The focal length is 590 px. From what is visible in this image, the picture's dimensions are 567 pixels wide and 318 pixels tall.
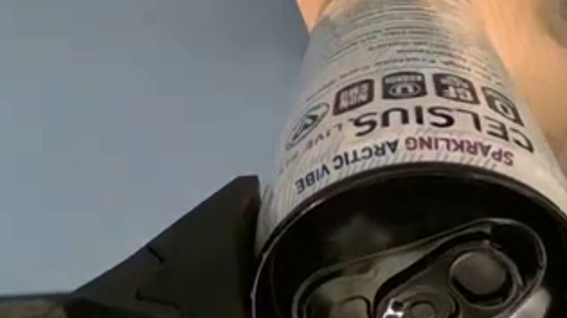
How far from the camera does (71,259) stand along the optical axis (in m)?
0.29

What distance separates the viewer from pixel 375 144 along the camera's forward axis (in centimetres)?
8.4

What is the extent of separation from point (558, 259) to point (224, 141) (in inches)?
8.18

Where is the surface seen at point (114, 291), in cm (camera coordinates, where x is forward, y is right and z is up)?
(6.6, -1.8, -1.4)

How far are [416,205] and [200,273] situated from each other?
30 millimetres

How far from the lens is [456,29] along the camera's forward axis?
12.0 cm

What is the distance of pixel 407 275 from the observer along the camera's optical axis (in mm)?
84

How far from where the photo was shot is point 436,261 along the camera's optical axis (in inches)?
3.27

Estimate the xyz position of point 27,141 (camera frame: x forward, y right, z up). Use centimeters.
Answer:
(26.6, -10.7, 0.9)

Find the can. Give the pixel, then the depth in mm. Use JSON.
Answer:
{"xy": [416, 212], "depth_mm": 81}

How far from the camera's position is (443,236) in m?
0.08

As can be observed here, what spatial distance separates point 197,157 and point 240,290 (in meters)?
0.20

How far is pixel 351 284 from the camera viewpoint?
8.6 cm

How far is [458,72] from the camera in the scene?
0.10m

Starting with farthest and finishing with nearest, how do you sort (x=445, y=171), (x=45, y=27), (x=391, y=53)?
(x=45, y=27)
(x=391, y=53)
(x=445, y=171)

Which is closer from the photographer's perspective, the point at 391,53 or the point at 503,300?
the point at 503,300

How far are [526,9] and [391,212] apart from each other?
0.556 feet

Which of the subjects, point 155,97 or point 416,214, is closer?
point 416,214
